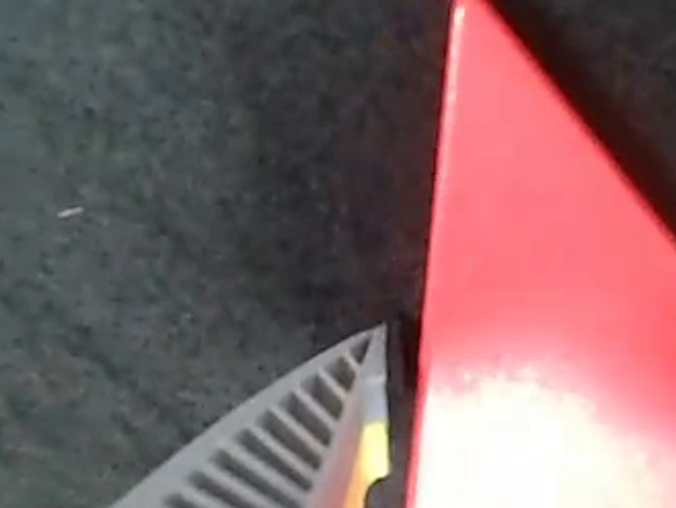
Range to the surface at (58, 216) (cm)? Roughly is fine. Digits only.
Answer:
11
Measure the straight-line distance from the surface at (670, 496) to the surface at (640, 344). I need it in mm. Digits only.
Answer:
20
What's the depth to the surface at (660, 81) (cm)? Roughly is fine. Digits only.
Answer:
9
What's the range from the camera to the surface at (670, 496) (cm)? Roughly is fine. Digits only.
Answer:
10
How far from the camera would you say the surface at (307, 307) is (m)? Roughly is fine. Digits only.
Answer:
0.11
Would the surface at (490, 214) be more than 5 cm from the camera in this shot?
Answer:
yes
